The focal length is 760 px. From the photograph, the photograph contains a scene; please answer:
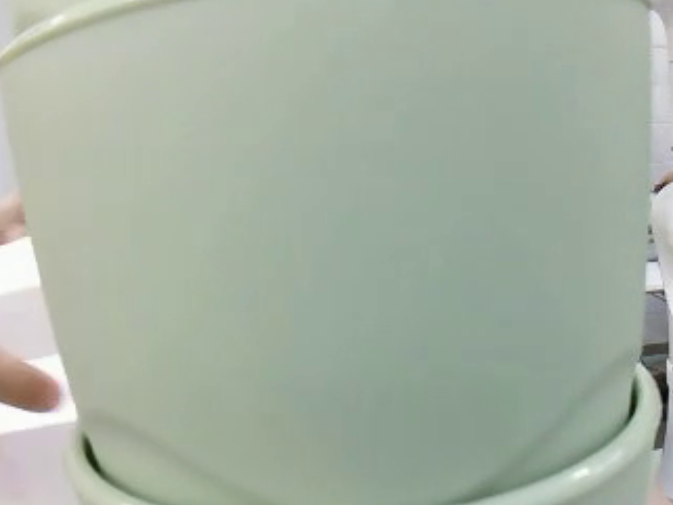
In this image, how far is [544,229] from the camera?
6.8 centimetres

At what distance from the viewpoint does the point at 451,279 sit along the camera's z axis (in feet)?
0.215

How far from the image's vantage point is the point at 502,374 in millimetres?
69

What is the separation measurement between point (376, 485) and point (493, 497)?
0.040ft

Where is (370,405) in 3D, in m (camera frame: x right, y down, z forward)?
(0.003, 0.014, 0.067)

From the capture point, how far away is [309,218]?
63mm

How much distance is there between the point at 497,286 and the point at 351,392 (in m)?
0.016

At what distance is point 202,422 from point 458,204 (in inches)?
1.22

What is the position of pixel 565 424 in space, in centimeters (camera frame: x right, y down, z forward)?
(2.3, 1.7, 7.3)

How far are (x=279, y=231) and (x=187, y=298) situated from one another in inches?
0.42

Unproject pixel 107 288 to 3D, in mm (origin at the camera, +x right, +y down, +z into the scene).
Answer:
(-22, 3, 71)

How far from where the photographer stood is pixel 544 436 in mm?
72

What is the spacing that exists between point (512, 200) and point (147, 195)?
0.032 meters

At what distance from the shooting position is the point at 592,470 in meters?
0.074

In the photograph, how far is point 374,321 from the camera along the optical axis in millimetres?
65

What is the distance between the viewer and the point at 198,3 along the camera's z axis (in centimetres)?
6.0

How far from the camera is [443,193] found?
6.4 cm
